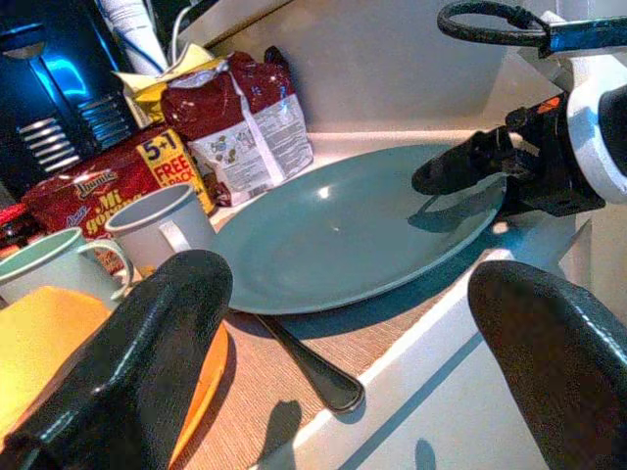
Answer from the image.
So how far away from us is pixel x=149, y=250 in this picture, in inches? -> 12.7in
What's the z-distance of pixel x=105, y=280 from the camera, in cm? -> 36.6cm
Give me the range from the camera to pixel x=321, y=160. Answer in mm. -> 544mm
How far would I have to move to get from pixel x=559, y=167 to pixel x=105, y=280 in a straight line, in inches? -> 14.3in
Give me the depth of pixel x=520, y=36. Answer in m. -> 0.142m
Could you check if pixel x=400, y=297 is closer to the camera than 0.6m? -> yes
